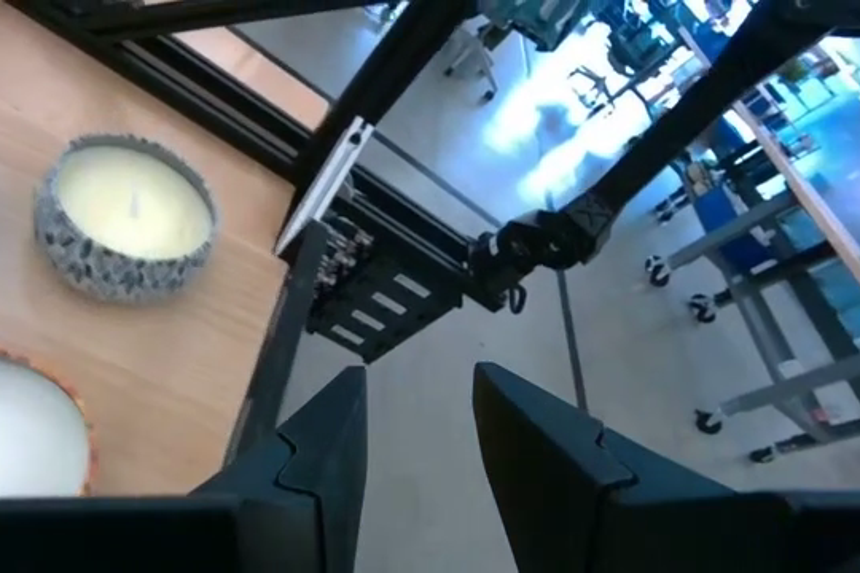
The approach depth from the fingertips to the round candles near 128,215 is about 3.6 inches.
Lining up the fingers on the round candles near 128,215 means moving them 3.9 inches left and 0.7 inches up.
